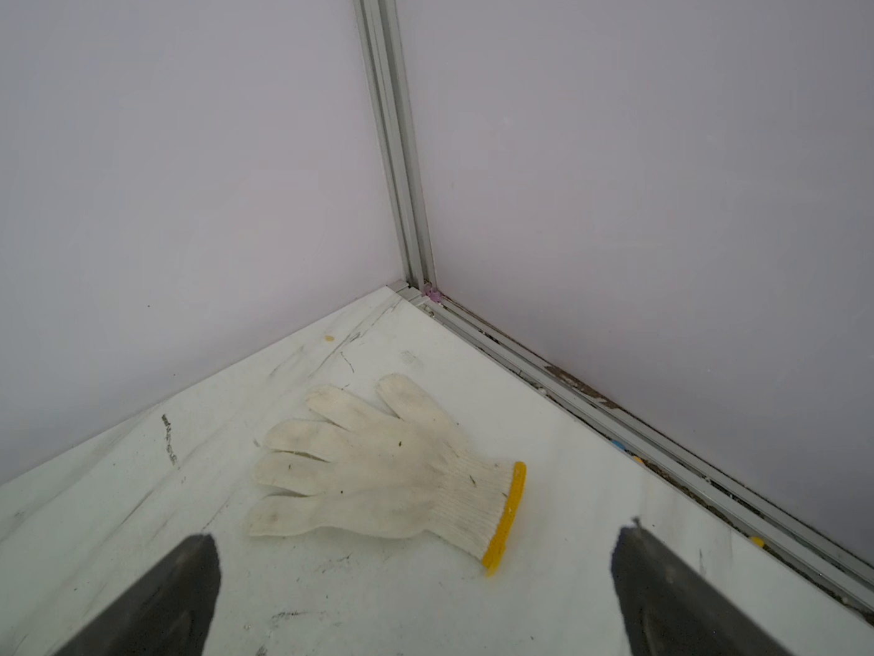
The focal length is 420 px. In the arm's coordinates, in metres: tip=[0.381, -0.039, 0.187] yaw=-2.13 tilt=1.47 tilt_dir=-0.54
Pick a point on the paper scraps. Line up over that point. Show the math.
Paper scraps: pixel (756, 541)
Where the gripper would land: below the picture
Offset right in the picture ≈ 0.172 m
Offset up in the picture ≈ 0.083 m
Picture right, in the arm's axes = (cos(yaw), sin(yaw)) = (cos(-2.13), sin(-2.13)) = (-0.531, -0.848)
Picture up, in the arm's axes = (-sin(yaw), cos(yaw)) = (0.848, -0.531)
Move = offset right × picture right + offset up × picture up = 0.172 × (-0.531, -0.848) + 0.083 × (0.848, -0.531) = (-0.021, -0.190) m
Goal = tip + move = (0.381, -0.039) + (-0.021, -0.190) = (0.360, -0.229) m
Length of the move = √((-0.021)² + (-0.190)²) = 0.191 m
Lined up to begin with (within 0.02 m)? 0.191 ≥ 0.02, so no
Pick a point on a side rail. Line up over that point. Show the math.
Side rail: pixel (674, 462)
Where the gripper would land: below the picture
Offset right in the picture ≈ 0.155 m
Offset up in the picture ≈ 0.138 m
Picture right, in the arm's axes = (cos(yaw), sin(yaw)) = (cos(-2.13), sin(-2.13)) = (-0.531, -0.848)
Picture up, in the arm's axes = (-sin(yaw), cos(yaw)) = (0.848, -0.531)
Move = offset right × picture right + offset up × picture up = 0.155 × (-0.531, -0.848) + 0.138 × (0.848, -0.531) = (0.035, -0.205) m
Goal = tip + move = (0.381, -0.039) + (0.035, -0.205) = (0.416, -0.244) m
Length of the move = √(0.035² + (-0.205)²) = 0.208 m
Lined up to begin with (within 0.02 m)? 0.208 ≥ 0.02, so no
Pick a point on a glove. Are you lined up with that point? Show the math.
Glove: pixel (382, 468)
Where the gripper would land: below the picture
Offset right in the picture ≈ -0.048 m
Offset up in the picture ≈ 0.153 m
Picture right, in the arm's axes = (cos(yaw), sin(yaw)) = (cos(-2.13), sin(-2.13)) = (-0.531, -0.848)
Picture up, in the arm's axes = (-sin(yaw), cos(yaw)) = (0.848, -0.531)
Move = offset right × picture right + offset up × picture up = -0.048 × (-0.531, -0.848) + 0.153 × (0.848, -0.531) = (0.155, -0.041) m
Goal = tip + move = (0.381, -0.039) + (0.155, -0.041) = (0.536, -0.080) m
Length of the move = √(0.155² + (-0.041)²) = 0.160 m
Lined up (within 0.02 m)? 0.160 ≥ 0.02, so no
